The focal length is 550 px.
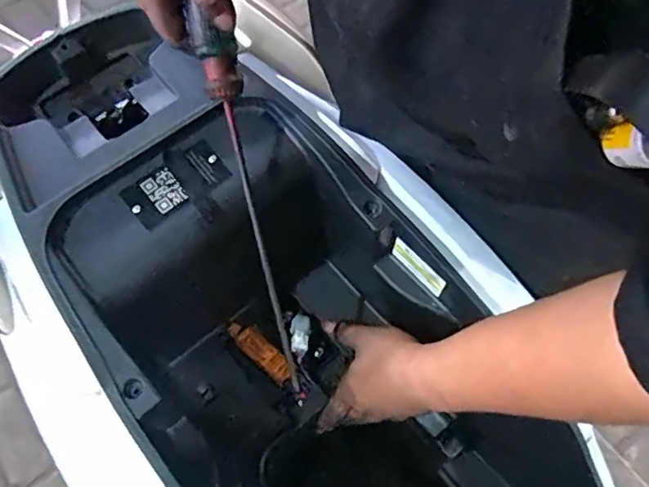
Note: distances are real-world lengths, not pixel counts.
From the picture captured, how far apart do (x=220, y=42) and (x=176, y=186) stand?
0.404 feet

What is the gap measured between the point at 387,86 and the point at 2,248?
0.335 m

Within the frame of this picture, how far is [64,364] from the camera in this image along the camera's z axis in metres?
0.428

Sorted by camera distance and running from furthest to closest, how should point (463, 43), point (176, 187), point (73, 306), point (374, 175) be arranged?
1. point (374, 175)
2. point (176, 187)
3. point (73, 306)
4. point (463, 43)

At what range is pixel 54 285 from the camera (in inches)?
16.38

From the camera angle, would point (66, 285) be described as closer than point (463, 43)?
No

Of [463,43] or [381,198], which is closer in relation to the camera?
[463,43]

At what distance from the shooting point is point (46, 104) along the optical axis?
0.498 m

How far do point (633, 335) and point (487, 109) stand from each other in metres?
0.149

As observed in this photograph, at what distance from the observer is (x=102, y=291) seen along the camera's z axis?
0.425m

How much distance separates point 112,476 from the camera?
43.9 centimetres

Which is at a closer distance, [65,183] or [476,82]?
[476,82]

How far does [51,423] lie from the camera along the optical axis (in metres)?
0.446

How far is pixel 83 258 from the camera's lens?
1.404ft

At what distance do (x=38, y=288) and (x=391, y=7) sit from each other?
0.341m

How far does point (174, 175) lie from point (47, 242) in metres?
0.110

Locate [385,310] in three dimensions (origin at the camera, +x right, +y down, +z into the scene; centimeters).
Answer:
(6.5, 7.1, 58.7)

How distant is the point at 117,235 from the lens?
439 mm

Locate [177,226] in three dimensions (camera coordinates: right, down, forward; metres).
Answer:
(-0.120, -0.014, 0.453)

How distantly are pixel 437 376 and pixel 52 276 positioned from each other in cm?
30.7

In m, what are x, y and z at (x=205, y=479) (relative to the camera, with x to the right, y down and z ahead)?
(-0.098, 0.195, 0.458)

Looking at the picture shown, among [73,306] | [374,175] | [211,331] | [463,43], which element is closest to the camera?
[463,43]

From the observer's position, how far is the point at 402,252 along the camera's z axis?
503mm
